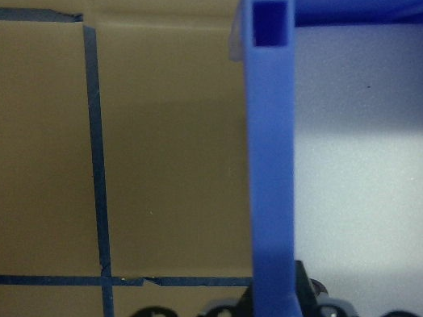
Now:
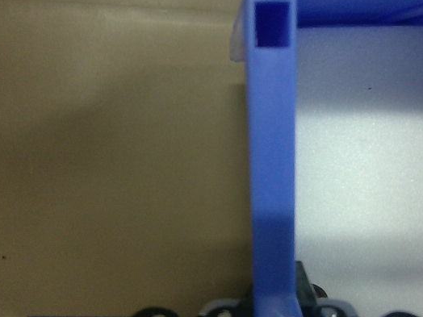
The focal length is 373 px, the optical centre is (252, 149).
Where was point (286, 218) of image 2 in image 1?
moved
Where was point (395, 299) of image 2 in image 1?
out of view
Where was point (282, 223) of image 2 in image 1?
moved
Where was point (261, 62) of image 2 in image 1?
moved
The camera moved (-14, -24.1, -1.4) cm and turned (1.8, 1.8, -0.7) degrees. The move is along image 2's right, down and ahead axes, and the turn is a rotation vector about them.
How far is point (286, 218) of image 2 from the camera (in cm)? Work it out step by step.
Match in image 1: it moved, so can't triangulate
Depth ≈ 10.0 cm
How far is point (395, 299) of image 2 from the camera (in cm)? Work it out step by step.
Match in image 1: out of view, so can't triangulate
Depth ≈ 26.5 cm
